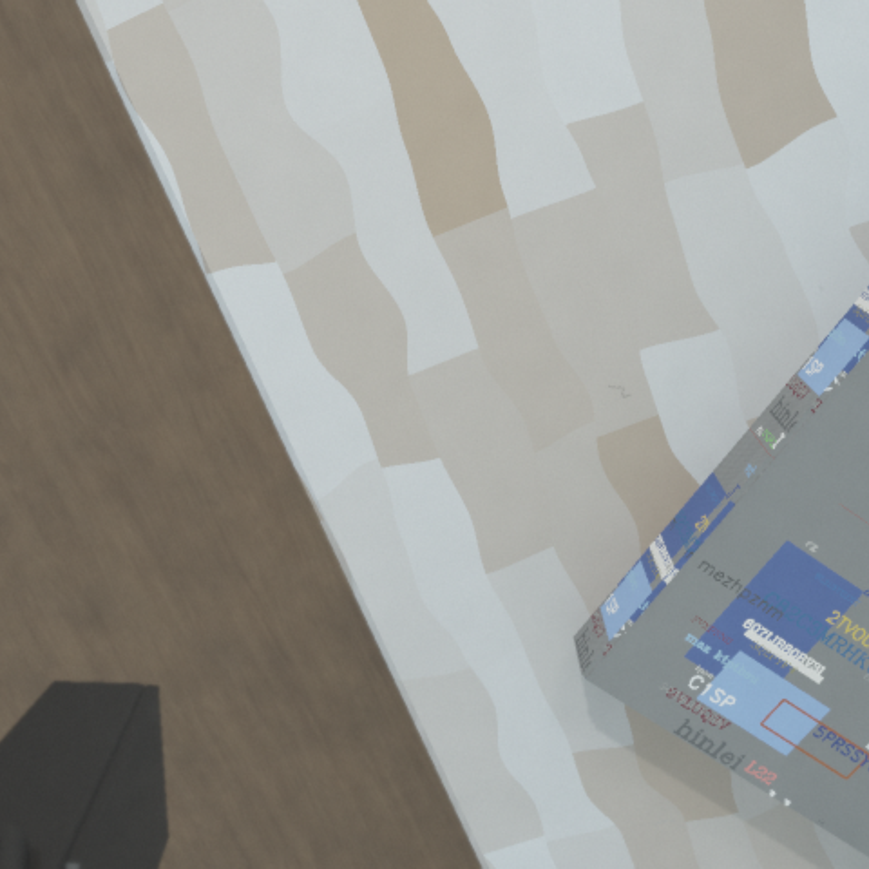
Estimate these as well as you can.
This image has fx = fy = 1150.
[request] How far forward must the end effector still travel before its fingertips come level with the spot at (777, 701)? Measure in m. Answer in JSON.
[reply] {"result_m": 0.133}
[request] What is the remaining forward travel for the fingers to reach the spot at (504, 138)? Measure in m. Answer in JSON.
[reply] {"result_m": 0.148}
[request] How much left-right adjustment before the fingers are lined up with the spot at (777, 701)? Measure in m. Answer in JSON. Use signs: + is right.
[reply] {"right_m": 0.062}
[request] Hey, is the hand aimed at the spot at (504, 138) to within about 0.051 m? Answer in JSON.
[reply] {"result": true}
